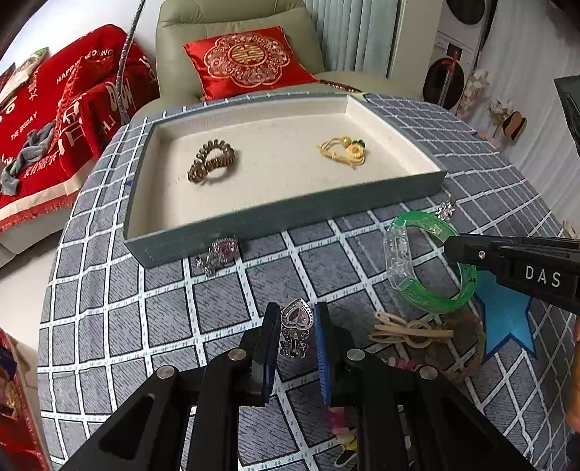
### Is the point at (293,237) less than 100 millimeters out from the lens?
No.

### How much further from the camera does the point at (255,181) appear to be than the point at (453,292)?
About 64 millimeters further away.

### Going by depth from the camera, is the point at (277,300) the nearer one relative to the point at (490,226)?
Yes.

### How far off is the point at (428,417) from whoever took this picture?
I'd estimate 41 millimeters.

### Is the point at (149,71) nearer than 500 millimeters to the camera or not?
No.

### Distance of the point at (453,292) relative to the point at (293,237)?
Best guess: 137 millimeters.

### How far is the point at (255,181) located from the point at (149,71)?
They're about 1325 millimeters apart.

